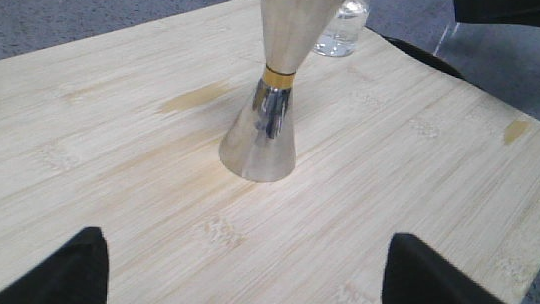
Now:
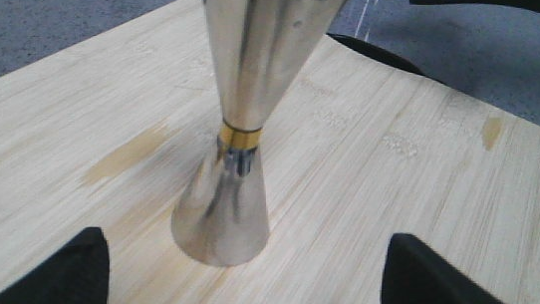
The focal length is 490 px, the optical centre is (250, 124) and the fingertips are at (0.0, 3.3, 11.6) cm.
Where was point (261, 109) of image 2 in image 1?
[294, 56]
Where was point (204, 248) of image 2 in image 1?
[241, 165]
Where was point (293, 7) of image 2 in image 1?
out of view
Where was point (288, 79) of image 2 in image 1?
[313, 31]
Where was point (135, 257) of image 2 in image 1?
[190, 163]
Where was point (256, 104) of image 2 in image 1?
[290, 50]
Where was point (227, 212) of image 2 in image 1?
[261, 138]
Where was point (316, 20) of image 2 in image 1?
out of view
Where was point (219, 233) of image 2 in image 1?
[253, 153]
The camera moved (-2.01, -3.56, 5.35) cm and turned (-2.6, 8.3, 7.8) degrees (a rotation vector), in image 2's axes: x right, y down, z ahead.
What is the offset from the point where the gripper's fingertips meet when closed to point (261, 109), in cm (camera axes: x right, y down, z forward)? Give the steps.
In image 1: (294, 56)
Lens distortion: small
With the camera's turn undone = (294, 56) rotated by (2.6, -8.3, -7.8) degrees = (212, 33)
Disparity in y = 33 - 109 = -76 px
Pixels from centre = 33 - 124 = -91 px
Depth = (focal length · move down - pixels from centre · move ahead) / disparity = (490 · (-3.56) - (-91) · 5.35) / (-76) = (-1744.4 - (-486.85)) / (-76) = -1257.55 / (-76) = 16.5 cm
Right of the camera = (x - centre x) · depth / focal length = (261 - 250) · 16.5 / 490 = 0.4 cm
Down from the camera = (y - centre y) · depth / focal length = (109 - 124) · 16.5 / 490 = -0.5 cm
From the fingertips = (right, down, depth) - fingertips = (0.4, -0.5, 16.5) - (0.0, 3.3, 11.6) = (0.4, -3.8, 4.9) cm
Between the fingers? no
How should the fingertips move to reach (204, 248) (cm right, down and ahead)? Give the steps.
In image 1: (241, 165)
Lens distortion: small
With the camera's turn undone = (241, 165) rotated by (2.6, -8.3, -7.8) degrees = (174, 149)
Disparity in y = 149 - 248 = -99 px
Pixels from centre = 149 - 124 = 25 px
Depth = (focal length · move down - pixels from centre · move ahead) / disparity = (490 · (-3.56) - 25 · 5.35) / (-99) = (-1744.4 - 133.75) / (-99) = -1878.15 / (-99) = 19.0 cm
Right of the camera = (x - centre x) · depth / focal length = (204 - 250) · 19.0 / 490 = -1.8 cm
Down from the camera = (y - centre y) · depth / focal length = (248 - 124) · 19.0 / 490 = 4.8 cm
From the fingertips = (right, down, depth) - fingertips = (-1.8, 4.8, 19.0) - (0.0, 3.3, 11.6) = (-1.8, 1.5, 7.4) cm
Between the fingers? no
